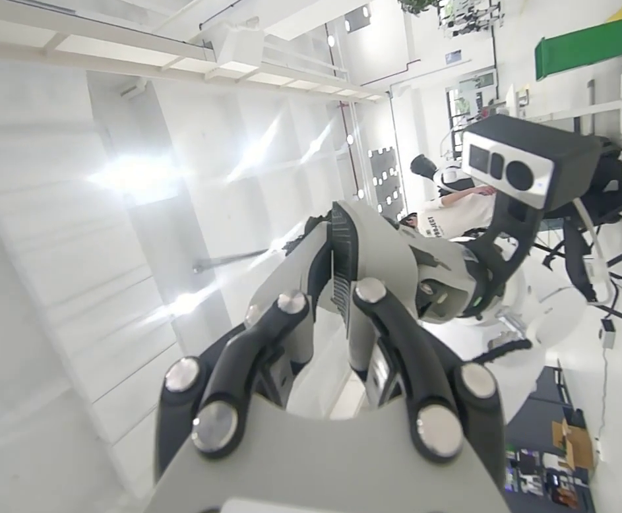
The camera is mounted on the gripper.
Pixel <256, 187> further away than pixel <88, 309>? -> yes
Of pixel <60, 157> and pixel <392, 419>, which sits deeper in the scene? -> pixel <60, 157>
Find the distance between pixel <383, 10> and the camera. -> 5.76 m
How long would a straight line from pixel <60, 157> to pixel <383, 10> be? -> 6.63 m
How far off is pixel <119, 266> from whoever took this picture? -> 3.97 m
